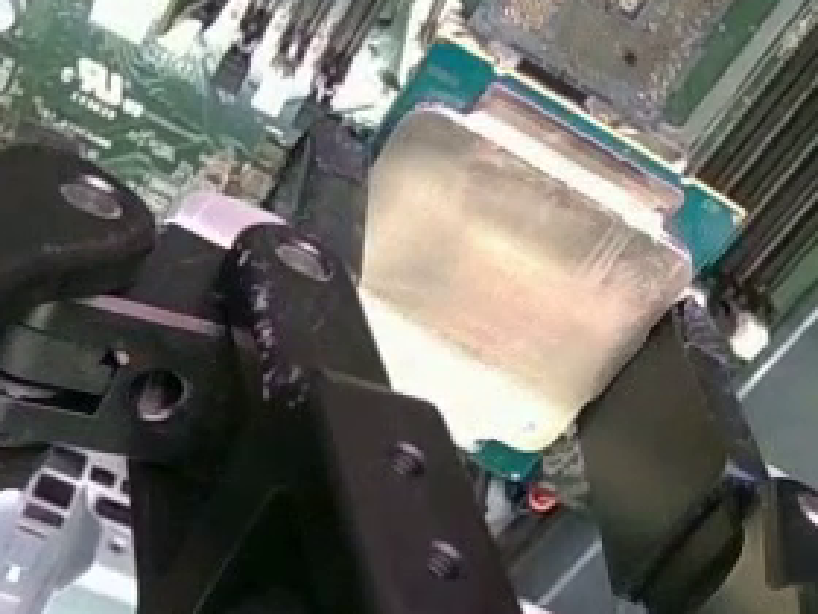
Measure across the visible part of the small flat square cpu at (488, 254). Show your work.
True span: about 4.1 cm
Opposite edges: (366, 179), (634, 345)
Span in the image = sqrt((634 - 366)^2 + (345 - 179)^2) = 315 px
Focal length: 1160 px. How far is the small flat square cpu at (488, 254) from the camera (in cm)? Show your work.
Distance from the camera = focal length * true span / span in the image = 1160 * 4.1 / 315 = 15.1 cm
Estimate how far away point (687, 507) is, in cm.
12.8
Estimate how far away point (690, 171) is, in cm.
28.6
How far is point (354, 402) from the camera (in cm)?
9.0
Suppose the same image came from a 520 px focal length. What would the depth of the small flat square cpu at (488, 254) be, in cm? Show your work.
Distance from the camera = focal length * true span / span in the image = 520 * 4.1 / 315 = 6.8 cm
